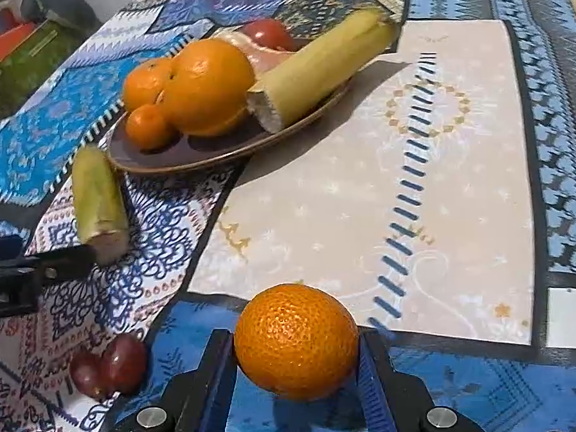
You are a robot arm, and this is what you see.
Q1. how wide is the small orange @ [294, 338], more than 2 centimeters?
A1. Yes

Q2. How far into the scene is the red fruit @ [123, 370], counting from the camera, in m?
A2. Roughly 0.162 meters

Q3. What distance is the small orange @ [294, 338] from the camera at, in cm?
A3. Roughly 10.6 centimeters

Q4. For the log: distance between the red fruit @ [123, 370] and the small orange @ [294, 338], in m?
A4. Roughly 0.100 meters

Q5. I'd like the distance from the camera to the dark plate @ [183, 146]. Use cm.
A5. Roughly 26.8 centimeters

